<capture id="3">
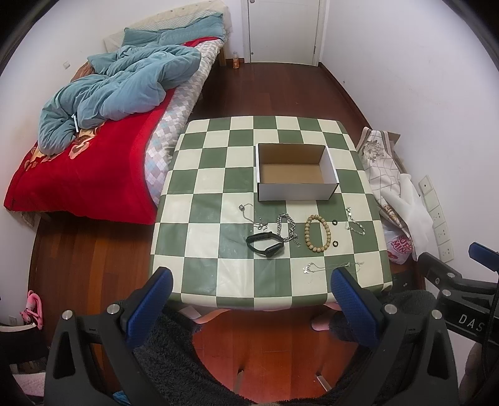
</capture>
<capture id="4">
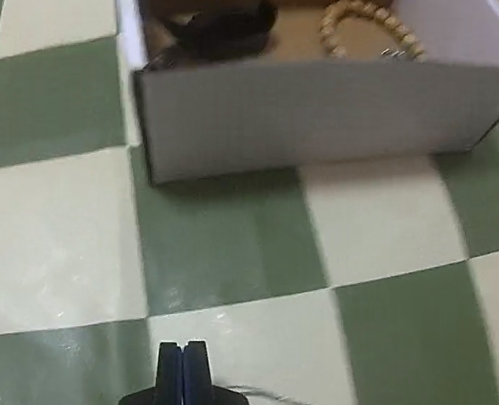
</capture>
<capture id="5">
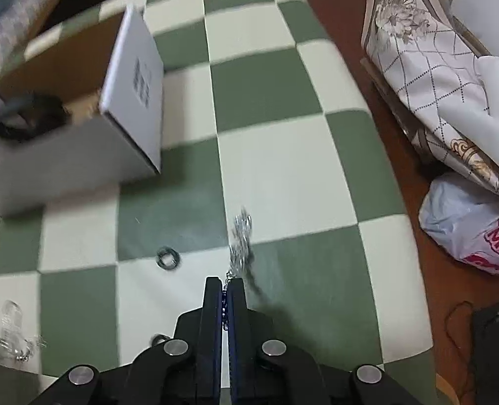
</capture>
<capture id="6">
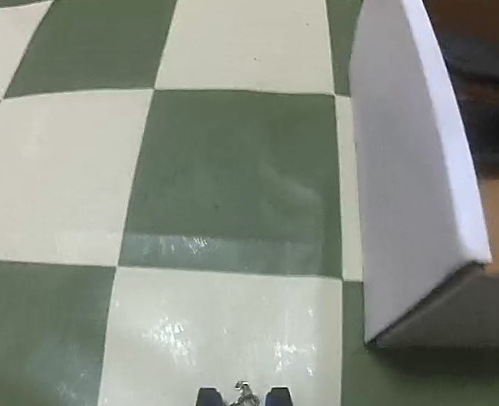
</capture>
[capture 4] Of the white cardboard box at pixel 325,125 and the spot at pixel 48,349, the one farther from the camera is the white cardboard box at pixel 325,125.
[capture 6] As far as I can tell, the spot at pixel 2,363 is 5.0 inches from the camera.
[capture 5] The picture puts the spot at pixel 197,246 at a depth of 7.2 inches.
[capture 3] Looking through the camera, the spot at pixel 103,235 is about 35.5 inches away.
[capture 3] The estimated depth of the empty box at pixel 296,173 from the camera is 19.4 inches.
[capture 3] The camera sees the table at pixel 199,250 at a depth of 16.0 inches.
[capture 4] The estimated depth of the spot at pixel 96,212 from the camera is 7.3 inches.
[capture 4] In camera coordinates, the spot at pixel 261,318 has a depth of 6.9 inches.
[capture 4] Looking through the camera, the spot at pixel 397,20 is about 10.3 inches away.
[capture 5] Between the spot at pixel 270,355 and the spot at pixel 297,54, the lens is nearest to the spot at pixel 270,355.
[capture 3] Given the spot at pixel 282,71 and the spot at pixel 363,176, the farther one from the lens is the spot at pixel 282,71.
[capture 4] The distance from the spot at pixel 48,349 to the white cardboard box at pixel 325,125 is 5.7 inches.
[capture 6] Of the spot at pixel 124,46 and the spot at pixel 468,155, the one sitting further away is the spot at pixel 124,46.
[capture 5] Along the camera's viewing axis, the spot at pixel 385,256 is 6.3 inches out.
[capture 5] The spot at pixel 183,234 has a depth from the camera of 7.3 inches.
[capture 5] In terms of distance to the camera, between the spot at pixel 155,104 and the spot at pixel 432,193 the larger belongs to the spot at pixel 432,193.
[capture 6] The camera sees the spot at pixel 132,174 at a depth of 6.4 inches.
